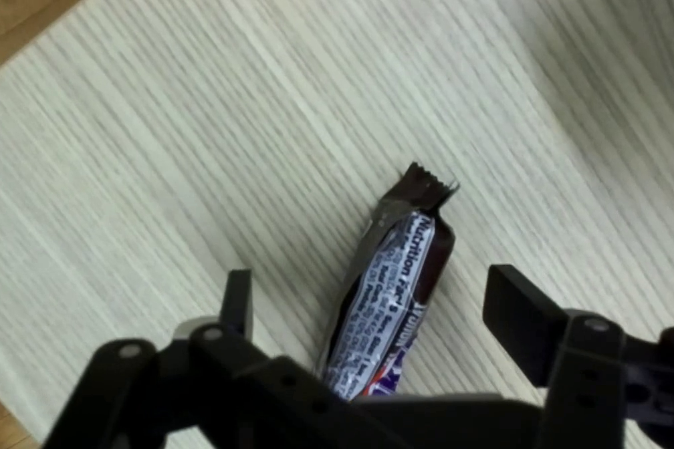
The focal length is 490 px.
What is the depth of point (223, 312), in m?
0.132
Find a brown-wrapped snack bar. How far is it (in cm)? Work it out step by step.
Position in the image: (400, 258)
Edge pixels: (349, 268), (429, 301)
Size in the image = sqrt((429 - 349)^2 + (301 - 268)^2) = 87 px
Actual size: about 2.9 cm
Depth = focal length * actual size / size in the image = 490 * 2.9 / 87 = 16.3 cm
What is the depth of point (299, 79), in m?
0.174
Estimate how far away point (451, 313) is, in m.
0.191
